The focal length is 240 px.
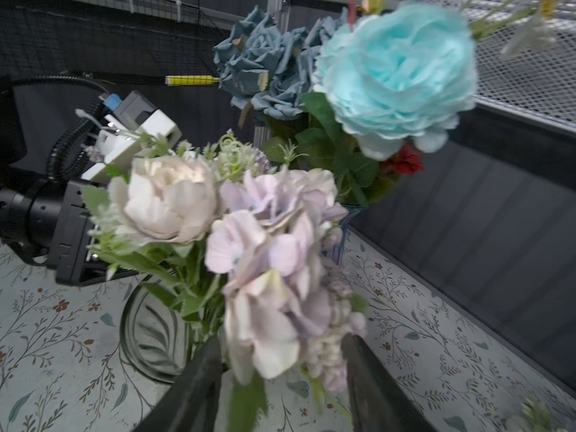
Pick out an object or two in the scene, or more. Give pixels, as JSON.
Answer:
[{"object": "lilac bloom", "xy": [274, 269]}]

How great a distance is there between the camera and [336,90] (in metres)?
0.133

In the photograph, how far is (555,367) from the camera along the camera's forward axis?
45.1 cm

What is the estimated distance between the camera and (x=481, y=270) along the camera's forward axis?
0.494 m

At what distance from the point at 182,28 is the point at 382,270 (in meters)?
0.677

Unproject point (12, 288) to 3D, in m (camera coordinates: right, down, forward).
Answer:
(-0.431, 0.106, 0.377)

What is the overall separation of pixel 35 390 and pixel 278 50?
0.459 m

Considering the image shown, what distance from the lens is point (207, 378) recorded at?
0.076 m

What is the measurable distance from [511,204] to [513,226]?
0.037 metres

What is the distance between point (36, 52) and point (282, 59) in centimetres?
47.0

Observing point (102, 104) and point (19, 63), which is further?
point (19, 63)

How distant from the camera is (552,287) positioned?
0.422 meters

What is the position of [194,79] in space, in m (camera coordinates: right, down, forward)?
(-0.186, -0.255, 0.476)

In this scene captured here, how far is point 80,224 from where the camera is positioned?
159mm

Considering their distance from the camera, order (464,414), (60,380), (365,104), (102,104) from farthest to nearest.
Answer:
(464,414) > (60,380) > (102,104) > (365,104)

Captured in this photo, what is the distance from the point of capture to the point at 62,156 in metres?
0.185

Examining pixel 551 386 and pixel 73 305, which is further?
pixel 551 386

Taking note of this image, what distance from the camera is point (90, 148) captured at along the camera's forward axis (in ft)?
0.677
